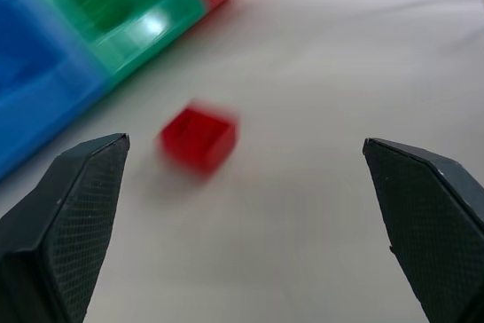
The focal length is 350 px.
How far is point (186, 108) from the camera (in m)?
0.189
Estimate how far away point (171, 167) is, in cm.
18.7
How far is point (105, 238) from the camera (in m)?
0.081
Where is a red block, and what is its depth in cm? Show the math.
Pixel: (198, 138)
Endpoints: (178, 166), (217, 111)
Span in pixels = √((217 − 178)² + (166 − 111)²) = 67 px
Actual span ≈ 3.6 cm
Distance = focal length × actual span / span in pixels = 350 × 3.6 / 67 = 18.8 cm
